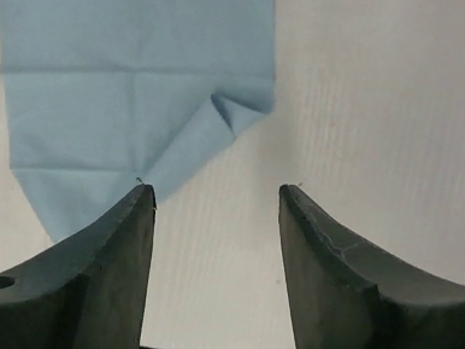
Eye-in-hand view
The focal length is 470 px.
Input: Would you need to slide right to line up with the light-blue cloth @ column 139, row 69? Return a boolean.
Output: false
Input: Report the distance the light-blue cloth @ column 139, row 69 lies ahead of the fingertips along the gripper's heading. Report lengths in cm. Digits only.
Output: 9.1
